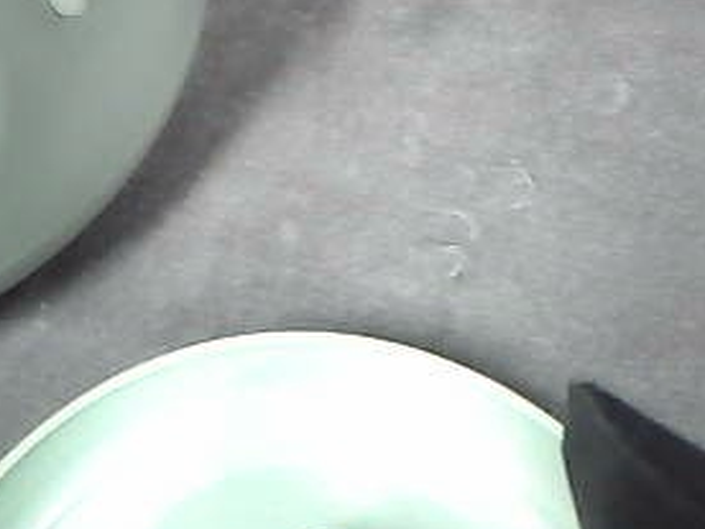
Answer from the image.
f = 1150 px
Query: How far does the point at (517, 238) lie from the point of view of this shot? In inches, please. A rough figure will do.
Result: The point at (517, 238) is at a depth of 13 inches.
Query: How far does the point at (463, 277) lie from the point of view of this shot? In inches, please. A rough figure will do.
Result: The point at (463, 277) is at a depth of 13 inches.
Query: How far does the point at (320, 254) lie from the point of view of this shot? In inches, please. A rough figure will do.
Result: The point at (320, 254) is at a depth of 14 inches.
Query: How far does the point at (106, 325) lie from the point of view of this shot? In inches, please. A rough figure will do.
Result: The point at (106, 325) is at a depth of 14 inches.
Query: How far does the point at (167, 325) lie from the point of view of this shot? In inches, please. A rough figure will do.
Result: The point at (167, 325) is at a depth of 13 inches.
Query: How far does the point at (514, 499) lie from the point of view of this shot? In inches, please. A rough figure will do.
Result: The point at (514, 499) is at a depth of 12 inches.
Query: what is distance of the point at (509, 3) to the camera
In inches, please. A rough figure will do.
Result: The range from the camera to the point at (509, 3) is 15 inches.
